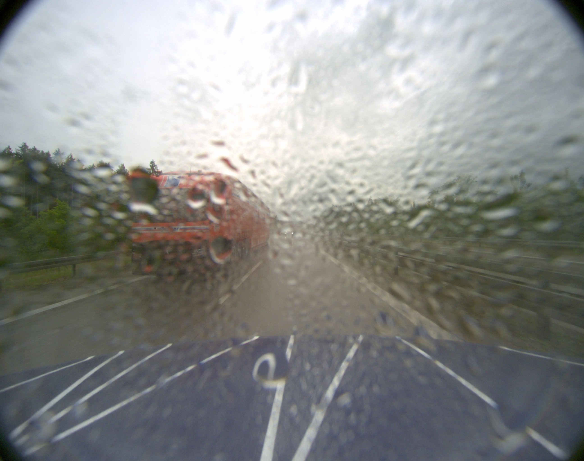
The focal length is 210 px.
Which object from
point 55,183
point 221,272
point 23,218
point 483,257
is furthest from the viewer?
point 55,183

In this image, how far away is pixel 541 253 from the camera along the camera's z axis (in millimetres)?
12928

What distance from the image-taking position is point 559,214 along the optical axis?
1433 centimetres

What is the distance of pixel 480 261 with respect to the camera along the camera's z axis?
10858 mm

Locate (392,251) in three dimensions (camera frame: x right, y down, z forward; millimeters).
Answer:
(3321, 623, 6870)

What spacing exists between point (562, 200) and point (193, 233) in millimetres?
23247

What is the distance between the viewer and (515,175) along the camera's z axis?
1775cm

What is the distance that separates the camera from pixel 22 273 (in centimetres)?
630

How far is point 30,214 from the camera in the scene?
9.24 m

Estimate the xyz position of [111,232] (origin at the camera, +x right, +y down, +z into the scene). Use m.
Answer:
(-12.09, -0.01, 13.66)

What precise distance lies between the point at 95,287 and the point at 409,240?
115ft

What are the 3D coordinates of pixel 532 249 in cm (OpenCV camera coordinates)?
(1822, 127, 1563)

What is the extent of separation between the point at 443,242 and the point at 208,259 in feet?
88.4

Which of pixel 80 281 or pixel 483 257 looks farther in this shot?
pixel 483 257

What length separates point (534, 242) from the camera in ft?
43.9

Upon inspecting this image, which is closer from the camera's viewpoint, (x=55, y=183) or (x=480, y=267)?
(x=480, y=267)

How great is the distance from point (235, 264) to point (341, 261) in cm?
501

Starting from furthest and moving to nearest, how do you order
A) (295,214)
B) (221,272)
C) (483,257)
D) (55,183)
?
(55,183) → (483,257) → (221,272) → (295,214)

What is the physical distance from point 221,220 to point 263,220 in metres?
10.9

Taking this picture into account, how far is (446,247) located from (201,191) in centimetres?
1934

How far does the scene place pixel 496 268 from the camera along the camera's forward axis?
8863 millimetres

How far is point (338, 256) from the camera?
1256 centimetres

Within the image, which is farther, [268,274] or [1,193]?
[1,193]
